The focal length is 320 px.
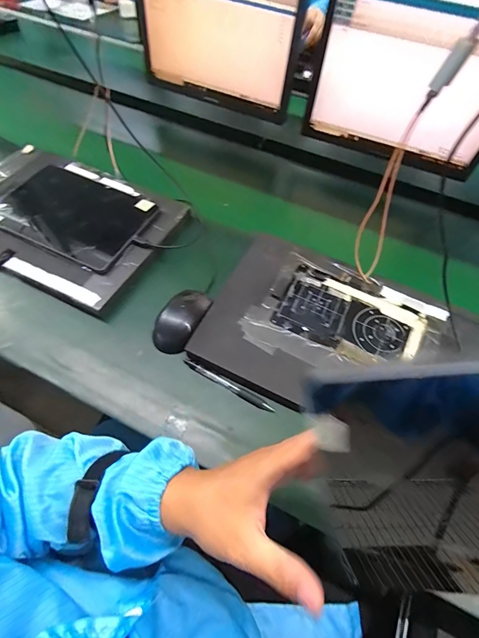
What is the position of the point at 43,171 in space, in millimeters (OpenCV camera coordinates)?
(-357, -269, 581)

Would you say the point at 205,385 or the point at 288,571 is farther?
the point at 205,385

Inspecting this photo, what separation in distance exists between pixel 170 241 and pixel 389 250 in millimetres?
446

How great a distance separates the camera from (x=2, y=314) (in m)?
0.475

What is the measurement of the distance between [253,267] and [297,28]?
1.579 ft

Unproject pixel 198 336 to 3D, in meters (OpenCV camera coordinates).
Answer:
(-0.058, 0.025, 0.451)

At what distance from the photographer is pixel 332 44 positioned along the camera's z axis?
1.886 ft

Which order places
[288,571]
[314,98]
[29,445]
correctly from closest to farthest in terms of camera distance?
[288,571], [29,445], [314,98]

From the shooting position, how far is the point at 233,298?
0.481 meters

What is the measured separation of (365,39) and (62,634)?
2.838 feet

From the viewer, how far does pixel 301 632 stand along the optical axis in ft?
1.452

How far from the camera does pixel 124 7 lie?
1164 millimetres

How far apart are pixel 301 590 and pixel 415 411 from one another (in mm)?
262

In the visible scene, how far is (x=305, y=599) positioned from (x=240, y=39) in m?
0.937

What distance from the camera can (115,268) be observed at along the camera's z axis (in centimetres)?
49.7

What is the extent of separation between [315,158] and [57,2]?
1.136 metres

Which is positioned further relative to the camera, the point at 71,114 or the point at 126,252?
the point at 71,114

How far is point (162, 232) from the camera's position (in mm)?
551

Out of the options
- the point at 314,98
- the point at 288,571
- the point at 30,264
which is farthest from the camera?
the point at 314,98

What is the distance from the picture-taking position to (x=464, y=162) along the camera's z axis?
2.068 ft

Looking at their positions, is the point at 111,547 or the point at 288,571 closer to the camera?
the point at 288,571

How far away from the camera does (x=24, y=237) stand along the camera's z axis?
51.0cm

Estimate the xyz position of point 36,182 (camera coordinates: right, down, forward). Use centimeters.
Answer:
(-35.8, -24.1, 56.2)
